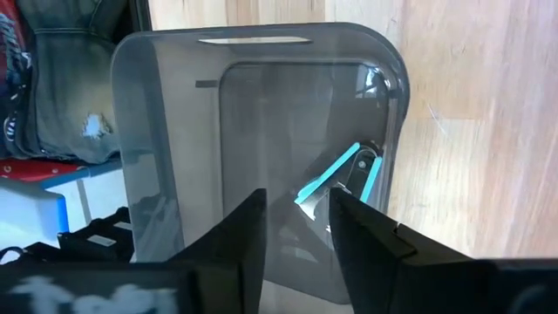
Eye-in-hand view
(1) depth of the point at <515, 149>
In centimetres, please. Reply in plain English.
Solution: The estimated depth of the point at <515, 149> from the camera is 14.5 cm.
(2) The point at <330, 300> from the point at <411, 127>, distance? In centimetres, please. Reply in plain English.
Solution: The point at <411, 127> lies at a distance from the point at <330, 300> of about 14.0 cm.
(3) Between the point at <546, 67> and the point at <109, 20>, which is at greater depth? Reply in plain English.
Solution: In this photo, of the point at <546, 67> and the point at <109, 20>, the more distant one is the point at <109, 20>.
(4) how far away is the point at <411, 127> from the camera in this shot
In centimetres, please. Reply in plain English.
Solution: The camera is separated from the point at <411, 127> by 16.3 cm.
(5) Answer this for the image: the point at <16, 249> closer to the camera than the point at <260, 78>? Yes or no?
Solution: no
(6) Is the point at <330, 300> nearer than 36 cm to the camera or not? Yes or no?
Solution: yes
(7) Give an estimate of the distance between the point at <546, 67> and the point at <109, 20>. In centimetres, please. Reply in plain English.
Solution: The estimated distance from the point at <109, 20> to the point at <546, 67> is 64.3 cm.
